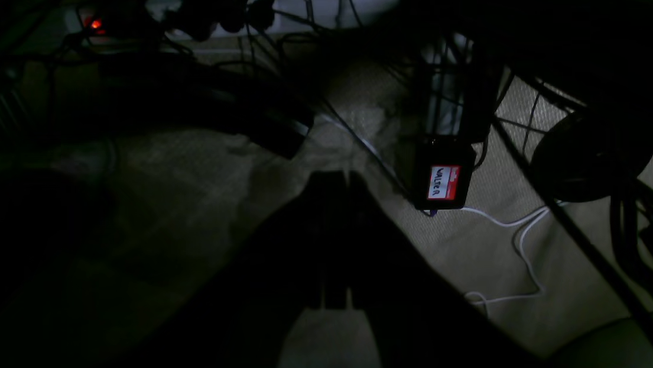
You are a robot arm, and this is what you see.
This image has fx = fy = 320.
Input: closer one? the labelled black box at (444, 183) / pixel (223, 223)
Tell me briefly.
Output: The nearer one is the labelled black box at (444, 183).
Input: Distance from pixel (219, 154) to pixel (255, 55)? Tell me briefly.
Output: Somewhere around 21.5 centimetres.
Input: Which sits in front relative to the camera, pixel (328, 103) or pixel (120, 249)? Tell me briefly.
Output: I'd say pixel (328, 103).
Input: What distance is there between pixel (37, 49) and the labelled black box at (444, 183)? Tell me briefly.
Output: Straight line: 76.3 centimetres.
